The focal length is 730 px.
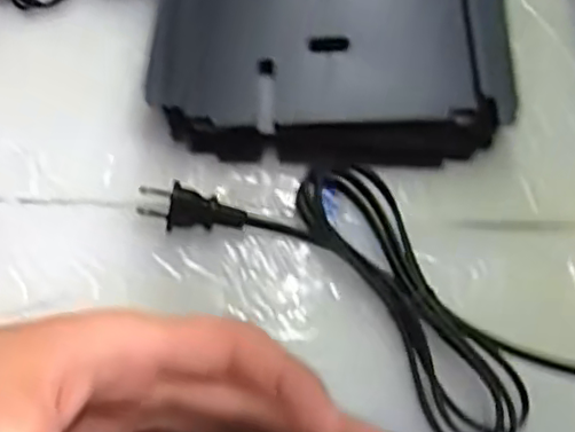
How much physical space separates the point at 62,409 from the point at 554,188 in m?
0.311

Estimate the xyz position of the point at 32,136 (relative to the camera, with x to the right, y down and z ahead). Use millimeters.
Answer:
(-155, -48, 443)

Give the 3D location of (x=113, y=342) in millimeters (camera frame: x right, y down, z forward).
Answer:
(-52, 38, 217)

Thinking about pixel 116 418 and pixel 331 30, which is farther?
pixel 331 30

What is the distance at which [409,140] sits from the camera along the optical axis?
0.418 metres

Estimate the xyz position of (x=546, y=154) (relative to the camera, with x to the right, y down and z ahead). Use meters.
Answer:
(0.147, -0.035, 0.424)

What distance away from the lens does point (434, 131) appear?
414 mm

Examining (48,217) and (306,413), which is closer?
(306,413)

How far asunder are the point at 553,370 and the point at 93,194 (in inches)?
10.26

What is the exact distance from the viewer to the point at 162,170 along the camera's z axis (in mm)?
415

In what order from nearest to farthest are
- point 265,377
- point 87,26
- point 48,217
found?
1. point 265,377
2. point 48,217
3. point 87,26

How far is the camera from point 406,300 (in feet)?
1.222

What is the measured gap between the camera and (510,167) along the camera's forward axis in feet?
1.400

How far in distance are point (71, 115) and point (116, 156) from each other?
0.055 meters

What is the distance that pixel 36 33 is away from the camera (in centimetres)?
48.9

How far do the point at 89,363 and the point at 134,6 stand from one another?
324 millimetres

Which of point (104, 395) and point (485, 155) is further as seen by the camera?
point (485, 155)

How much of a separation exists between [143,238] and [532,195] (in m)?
0.219

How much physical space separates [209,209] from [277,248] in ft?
0.143

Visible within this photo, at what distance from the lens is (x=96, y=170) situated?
0.425 meters

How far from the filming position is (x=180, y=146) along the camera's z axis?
16.88 inches

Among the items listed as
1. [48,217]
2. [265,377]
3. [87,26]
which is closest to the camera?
[265,377]

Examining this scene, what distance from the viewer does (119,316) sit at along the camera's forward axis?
0.222 meters
